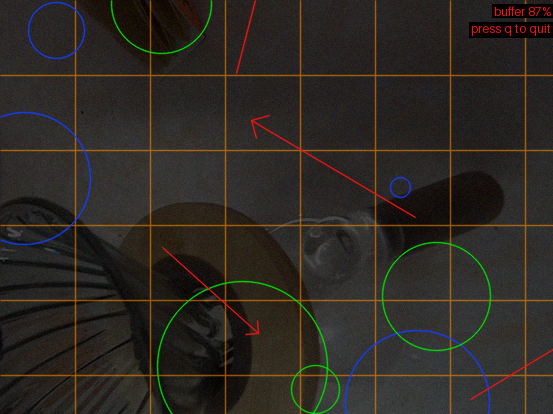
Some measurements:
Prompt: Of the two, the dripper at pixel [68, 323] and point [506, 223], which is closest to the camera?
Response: The dripper at pixel [68, 323]

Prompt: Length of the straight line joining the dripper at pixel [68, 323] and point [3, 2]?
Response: About 45.5 centimeters

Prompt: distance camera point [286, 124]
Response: About 27.8 centimeters

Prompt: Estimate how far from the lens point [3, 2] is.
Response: About 43.4 centimeters

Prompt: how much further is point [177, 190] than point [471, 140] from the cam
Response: About 8.3 centimeters

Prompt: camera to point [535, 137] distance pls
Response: About 22.5 centimeters

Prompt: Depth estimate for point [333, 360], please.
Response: About 26.7 centimeters

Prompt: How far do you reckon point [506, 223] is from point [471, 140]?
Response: About 4.0 centimeters

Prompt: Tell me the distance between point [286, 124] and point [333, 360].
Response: About 13.9 centimeters

